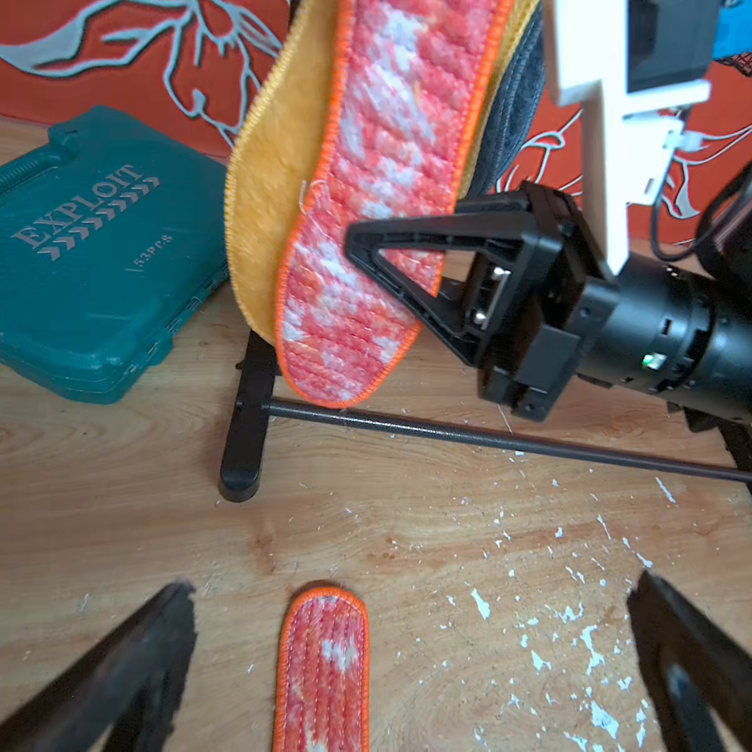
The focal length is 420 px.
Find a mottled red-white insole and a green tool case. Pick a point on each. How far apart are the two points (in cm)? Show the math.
Mottled red-white insole: pixel (418, 51), depth ≈ 15.0 cm
Green tool case: pixel (59, 264), depth ≈ 29.9 cm
Difference in the image plane ≈ 25.1 cm
Depth difference = 29.9 − 15.0 = 14.9 cm
Distance = √(difference in the image plane² + depth difference²) = √(25.1² + 14.9²) = 29.2 cm
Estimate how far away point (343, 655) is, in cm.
26.8
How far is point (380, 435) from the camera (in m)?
0.371
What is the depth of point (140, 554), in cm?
26.9
